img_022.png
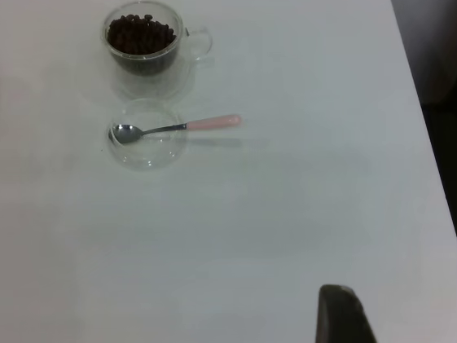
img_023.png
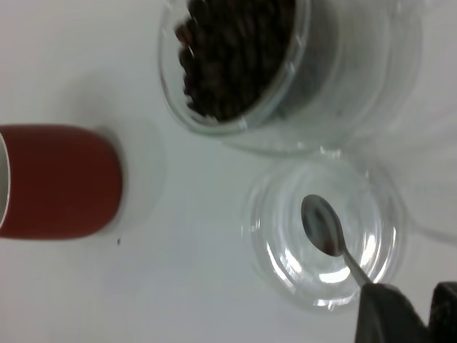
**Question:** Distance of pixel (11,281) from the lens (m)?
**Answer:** 0.535

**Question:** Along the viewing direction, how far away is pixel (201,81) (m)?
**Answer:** 0.230

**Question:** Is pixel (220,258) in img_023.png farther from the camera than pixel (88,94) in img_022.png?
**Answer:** No

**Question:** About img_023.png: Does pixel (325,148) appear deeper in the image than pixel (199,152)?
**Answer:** No

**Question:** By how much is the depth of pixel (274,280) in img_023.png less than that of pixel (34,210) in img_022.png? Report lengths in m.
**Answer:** 0.214

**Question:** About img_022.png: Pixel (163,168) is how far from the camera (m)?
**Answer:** 0.534

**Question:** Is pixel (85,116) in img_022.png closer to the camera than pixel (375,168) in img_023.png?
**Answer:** No

